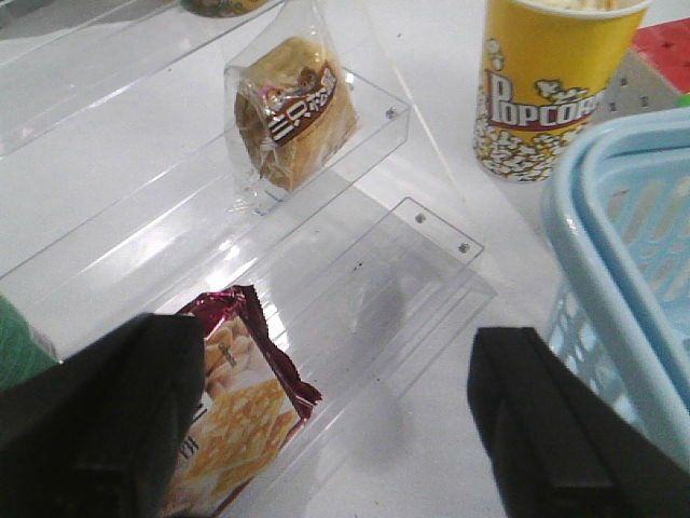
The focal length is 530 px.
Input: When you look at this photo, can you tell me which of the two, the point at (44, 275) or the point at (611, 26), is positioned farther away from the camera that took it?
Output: The point at (44, 275), by depth.
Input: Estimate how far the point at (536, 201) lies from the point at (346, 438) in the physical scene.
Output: 0.262 m or so.
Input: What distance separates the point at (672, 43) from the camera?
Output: It's roughly 0.447 m from the lens.
